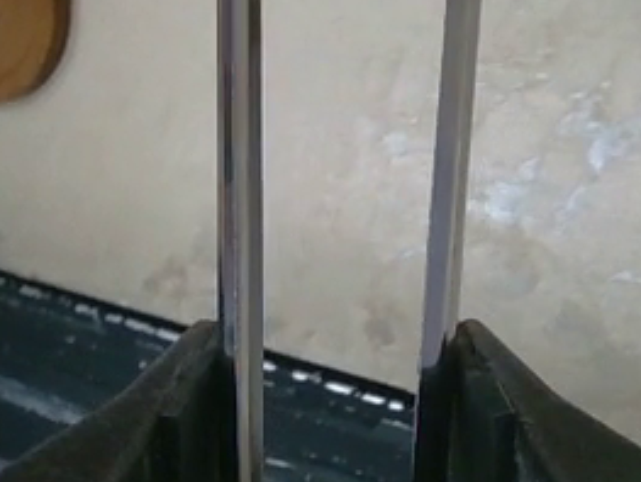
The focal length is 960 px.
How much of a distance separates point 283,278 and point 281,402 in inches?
2.29

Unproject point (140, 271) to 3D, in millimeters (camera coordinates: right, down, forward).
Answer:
(-85, 14, 457)

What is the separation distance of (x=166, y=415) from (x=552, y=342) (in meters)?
0.28

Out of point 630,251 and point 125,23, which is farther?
point 125,23

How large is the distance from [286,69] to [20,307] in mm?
213

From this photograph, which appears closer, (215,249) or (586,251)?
(586,251)

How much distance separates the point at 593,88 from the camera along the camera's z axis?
0.32 m

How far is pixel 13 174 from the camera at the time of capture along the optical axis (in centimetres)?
48.2

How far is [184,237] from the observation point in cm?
43.6

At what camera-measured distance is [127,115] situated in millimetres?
432

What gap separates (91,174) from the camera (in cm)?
45.4

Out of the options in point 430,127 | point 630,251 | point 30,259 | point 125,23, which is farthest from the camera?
point 30,259

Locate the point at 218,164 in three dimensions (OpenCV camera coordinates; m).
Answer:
(-0.044, -0.033, 0.412)

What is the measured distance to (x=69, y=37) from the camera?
0.44 metres

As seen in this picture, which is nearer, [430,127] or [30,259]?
[430,127]

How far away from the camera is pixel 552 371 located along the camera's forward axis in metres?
0.36

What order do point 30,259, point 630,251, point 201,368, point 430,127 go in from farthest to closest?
point 30,259 → point 430,127 → point 630,251 → point 201,368

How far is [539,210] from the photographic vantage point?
0.34 metres

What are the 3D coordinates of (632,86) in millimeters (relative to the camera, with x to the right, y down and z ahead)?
(104, -52, 316)

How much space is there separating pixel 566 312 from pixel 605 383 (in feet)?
0.10

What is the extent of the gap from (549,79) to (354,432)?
0.17m

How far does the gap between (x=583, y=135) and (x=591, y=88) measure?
0.054 feet

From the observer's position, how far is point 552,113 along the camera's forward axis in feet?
1.09
